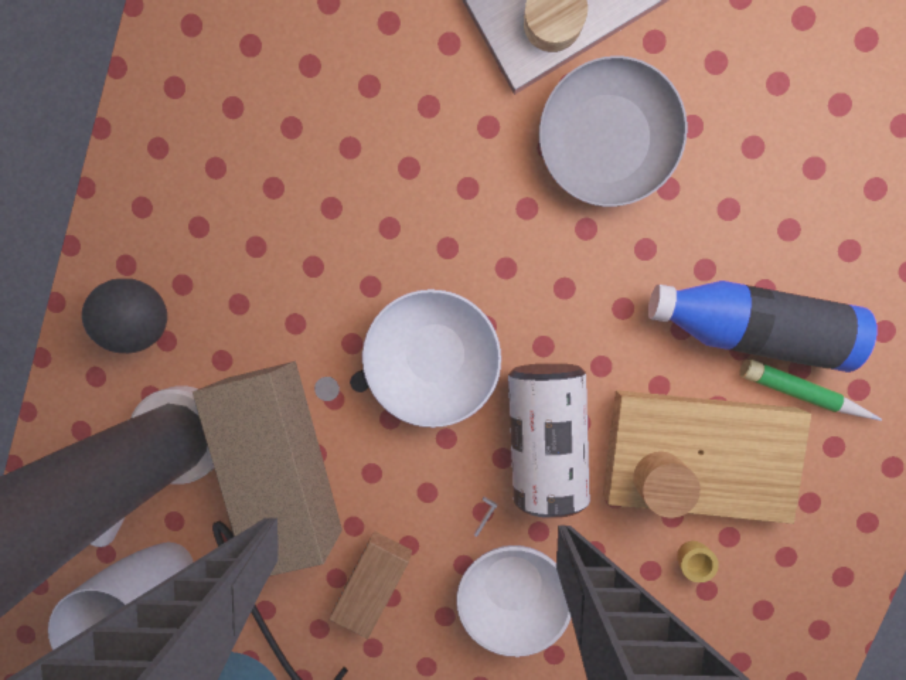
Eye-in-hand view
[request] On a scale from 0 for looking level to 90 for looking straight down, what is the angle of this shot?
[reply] 83 degrees
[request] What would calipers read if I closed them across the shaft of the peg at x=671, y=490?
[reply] 46 mm
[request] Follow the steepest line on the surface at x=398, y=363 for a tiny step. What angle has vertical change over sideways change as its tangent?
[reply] 28 degrees
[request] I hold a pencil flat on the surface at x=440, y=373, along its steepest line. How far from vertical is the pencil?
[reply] 89 degrees
